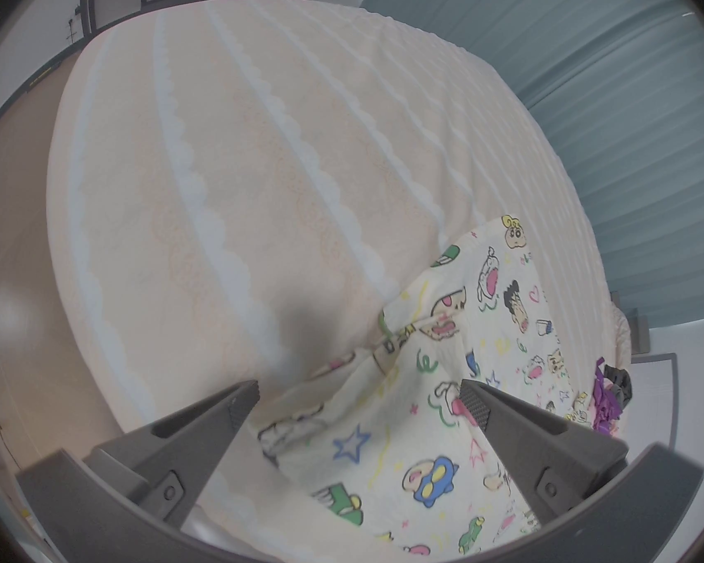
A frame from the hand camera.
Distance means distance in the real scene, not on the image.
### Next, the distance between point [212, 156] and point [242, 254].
It comes to 2.8 inches.

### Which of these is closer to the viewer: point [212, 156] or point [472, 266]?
It's point [212, 156].

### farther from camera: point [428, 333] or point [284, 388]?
Farther: point [428, 333]

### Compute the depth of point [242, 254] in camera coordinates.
Roughly 4.2 inches from the viewpoint.

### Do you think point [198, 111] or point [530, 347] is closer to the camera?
It's point [198, 111].

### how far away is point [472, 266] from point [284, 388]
Somewhere around 6.8 inches.

